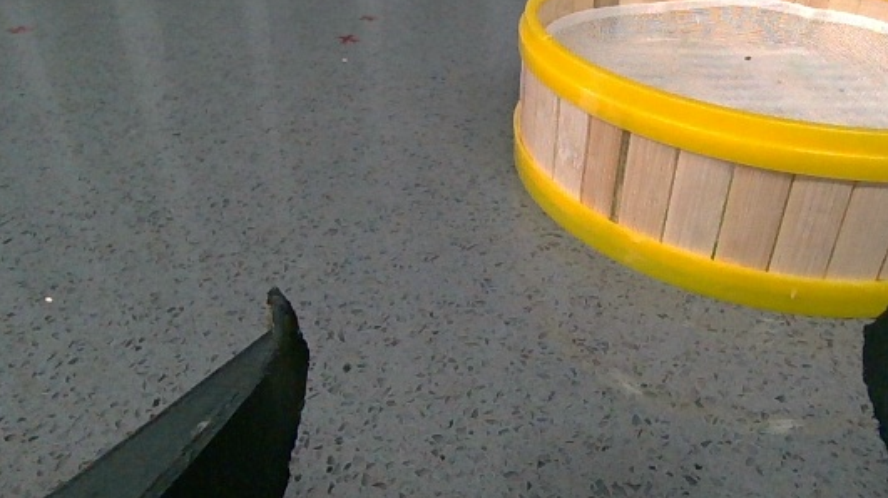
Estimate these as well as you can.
- For this frame, decide whether the end effector is aligned with the yellow-rimmed wooden steamer basket @ (741, 206) to within 1 in.
- No.
- How far does the hand have to reach forward to get level with the yellow-rimmed wooden steamer basket @ (741, 206)?
- ~4.1 in.
